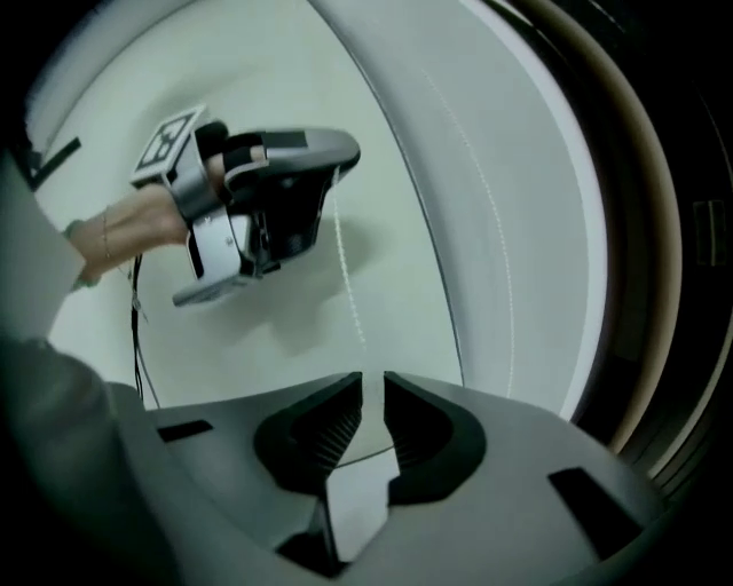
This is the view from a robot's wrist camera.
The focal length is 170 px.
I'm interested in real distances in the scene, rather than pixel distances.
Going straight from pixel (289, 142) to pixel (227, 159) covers two inches.
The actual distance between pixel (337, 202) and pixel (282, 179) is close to eight inches.
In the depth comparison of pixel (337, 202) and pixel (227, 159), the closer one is pixel (227, 159).
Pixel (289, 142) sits four inches from the camera.
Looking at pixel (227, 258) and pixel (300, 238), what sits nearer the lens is pixel (227, 258).
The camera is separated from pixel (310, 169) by four inches.
